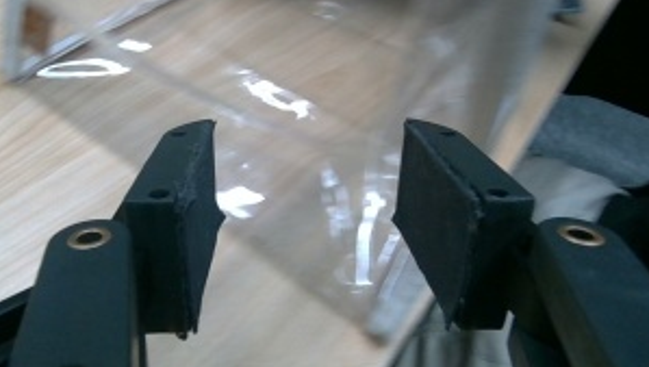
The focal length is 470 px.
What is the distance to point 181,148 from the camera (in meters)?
0.098

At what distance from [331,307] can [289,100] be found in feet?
0.435

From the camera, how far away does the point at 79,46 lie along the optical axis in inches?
11.16

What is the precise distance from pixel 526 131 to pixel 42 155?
0.909 feet

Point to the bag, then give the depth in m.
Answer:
[309, 79], 0.299 m

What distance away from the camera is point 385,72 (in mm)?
317

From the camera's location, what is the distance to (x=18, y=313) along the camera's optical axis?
0.068m

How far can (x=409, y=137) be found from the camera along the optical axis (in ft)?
0.379

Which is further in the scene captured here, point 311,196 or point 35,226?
point 311,196

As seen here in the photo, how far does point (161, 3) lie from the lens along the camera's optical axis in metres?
0.332

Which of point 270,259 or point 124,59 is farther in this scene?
point 124,59

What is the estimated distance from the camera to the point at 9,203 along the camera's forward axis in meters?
0.202

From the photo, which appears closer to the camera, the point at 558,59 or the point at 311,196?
the point at 311,196

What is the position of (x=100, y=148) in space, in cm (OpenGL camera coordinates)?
(-11.5, 1.8, -23.2)

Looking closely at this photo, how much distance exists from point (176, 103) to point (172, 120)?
0.015 meters

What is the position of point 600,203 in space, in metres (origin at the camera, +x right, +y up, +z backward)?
(0.199, -0.014, -0.359)

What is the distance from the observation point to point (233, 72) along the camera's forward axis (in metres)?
0.291

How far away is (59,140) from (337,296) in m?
0.161
